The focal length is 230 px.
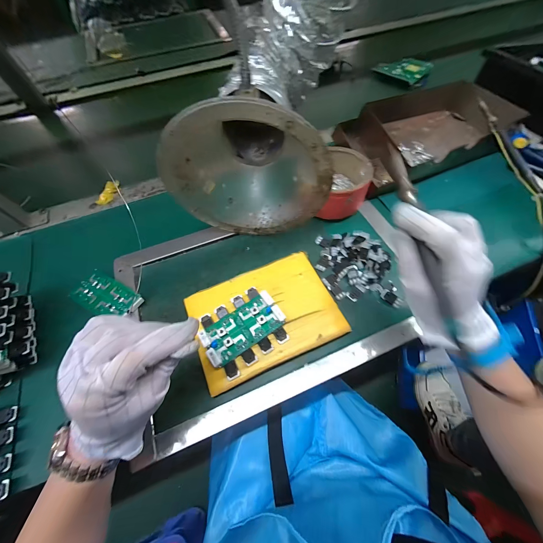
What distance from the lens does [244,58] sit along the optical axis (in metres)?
0.26

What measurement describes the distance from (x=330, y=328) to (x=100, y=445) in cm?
26.0

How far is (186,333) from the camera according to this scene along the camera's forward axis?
0.651ft

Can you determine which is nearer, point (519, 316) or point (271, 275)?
point (271, 275)

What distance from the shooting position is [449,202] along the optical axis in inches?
18.54

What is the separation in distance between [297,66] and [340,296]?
32.4 centimetres

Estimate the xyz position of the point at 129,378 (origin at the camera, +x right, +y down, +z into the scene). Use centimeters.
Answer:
(-10.5, 7.9, 17.1)

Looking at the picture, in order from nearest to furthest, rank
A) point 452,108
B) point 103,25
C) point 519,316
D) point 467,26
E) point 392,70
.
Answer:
point 452,108, point 392,70, point 103,25, point 519,316, point 467,26

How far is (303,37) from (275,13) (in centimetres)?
4.4

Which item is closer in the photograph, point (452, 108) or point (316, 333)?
point (316, 333)

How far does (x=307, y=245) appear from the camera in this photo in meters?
0.40

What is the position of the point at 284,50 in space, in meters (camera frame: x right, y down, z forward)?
(0.017, -0.291, 0.306)

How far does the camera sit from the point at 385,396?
0.87m

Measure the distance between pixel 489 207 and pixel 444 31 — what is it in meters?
1.17

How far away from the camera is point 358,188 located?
367 mm

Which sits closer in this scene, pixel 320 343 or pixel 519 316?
pixel 320 343

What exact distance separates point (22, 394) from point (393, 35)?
1693 mm

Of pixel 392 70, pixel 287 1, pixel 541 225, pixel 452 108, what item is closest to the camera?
pixel 287 1

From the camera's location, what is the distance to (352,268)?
1.172 feet

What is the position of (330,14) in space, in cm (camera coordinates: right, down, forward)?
(6.9, -29.9, 27.1)

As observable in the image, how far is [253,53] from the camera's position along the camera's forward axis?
0.33 metres

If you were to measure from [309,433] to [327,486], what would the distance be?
0.09 m

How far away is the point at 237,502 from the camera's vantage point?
1.115 feet
